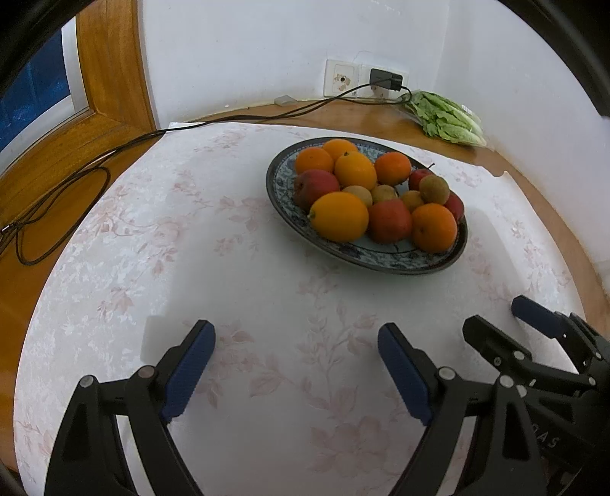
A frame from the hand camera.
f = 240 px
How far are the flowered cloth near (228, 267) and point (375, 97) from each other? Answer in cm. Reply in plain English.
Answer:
About 54.5 centimeters, straight-line.
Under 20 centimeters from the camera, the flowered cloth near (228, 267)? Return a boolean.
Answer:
true
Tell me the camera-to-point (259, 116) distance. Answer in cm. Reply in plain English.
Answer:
Maybe 30.8 centimeters.
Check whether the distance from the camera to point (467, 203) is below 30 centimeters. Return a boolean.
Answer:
true
